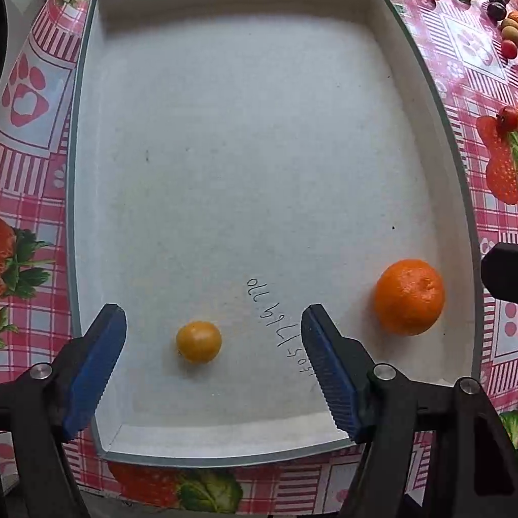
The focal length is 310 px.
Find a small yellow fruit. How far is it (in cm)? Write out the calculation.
Location: (199, 341)
Endpoints: (175, 342), (222, 342)
Size in pixels = 222 - 175 = 47 px
Physical size ≈ 2.2 cm
Depth = focal length · physical size / size in pixels = 310 · 2.2 / 47 = 14.5 cm
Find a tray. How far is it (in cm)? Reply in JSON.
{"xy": [261, 124], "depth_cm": 17.4}
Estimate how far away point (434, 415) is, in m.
0.054
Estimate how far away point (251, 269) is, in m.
0.161
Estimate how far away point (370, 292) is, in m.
0.155
